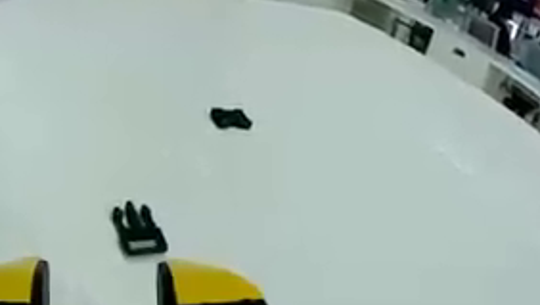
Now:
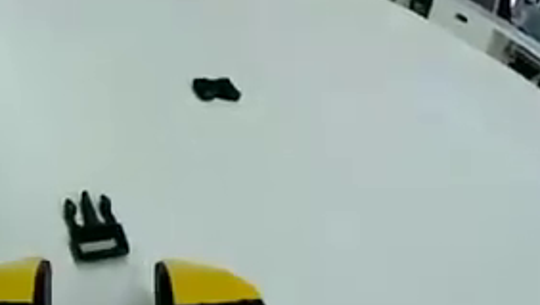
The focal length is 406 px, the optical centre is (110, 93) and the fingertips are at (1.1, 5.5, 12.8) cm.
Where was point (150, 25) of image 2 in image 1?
[170, 55]
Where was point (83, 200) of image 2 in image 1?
[127, 207]
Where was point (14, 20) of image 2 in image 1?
[41, 40]
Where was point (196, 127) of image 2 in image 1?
[211, 152]
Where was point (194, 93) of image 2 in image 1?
[211, 121]
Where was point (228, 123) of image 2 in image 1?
[241, 150]
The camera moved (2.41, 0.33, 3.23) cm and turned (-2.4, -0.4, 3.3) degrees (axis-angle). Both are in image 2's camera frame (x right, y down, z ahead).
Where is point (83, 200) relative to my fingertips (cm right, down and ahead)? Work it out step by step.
In image 1: (127, 207)
Lens distortion: small
Corrected for the turn = (127, 207) rotated by (2.4, 0.4, -3.3) degrees = (136, 188)
Disparity in x = 136 - 83 = 53 px
Pixels from centre = 136 - 110 = 26 px
Depth = (focal length * move right - pixels from centre * move ahead) / disparity = (406 * 2.41 - 26 * 3.23) / 53 = (978.46 - 83.98) / 53 = 894.48 / 53 = 16.9 cm
Right of the camera = (x - centre x) * depth / focal length = (83 - 110) * 16.9 / 406 = -1.1 cm
Down from the camera = (y - centre y) * depth / focal length = (200 - 93) * 16.9 / 406 = 4.5 cm
Offset = (right, down, depth) - fingertips = (-1.1, 4.5, 16.9) - (1.1, 5.5, 12.8) = (-2.2, -1.0, 4.1) cm
Between the fingers? no
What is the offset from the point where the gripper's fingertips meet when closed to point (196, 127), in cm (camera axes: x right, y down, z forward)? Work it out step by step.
In image 1: (211, 152)
Lens distortion: too large to triangulate
Depth by eye: about 22.6 cm
Right of the camera = (x - centre x) * depth / focal length = (196 - 110) * 22.6 / 406 = 4.8 cm
Down from the camera = (y - centre y) * depth / focal length = (127 - 93) * 22.6 / 406 = 1.9 cm
Offset = (right, down, depth) - fingertips = (4.8, 1.9, 22.6) - (1.1, 5.5, 12.8) = (3.7, -3.6, 9.8) cm
Between the fingers? no
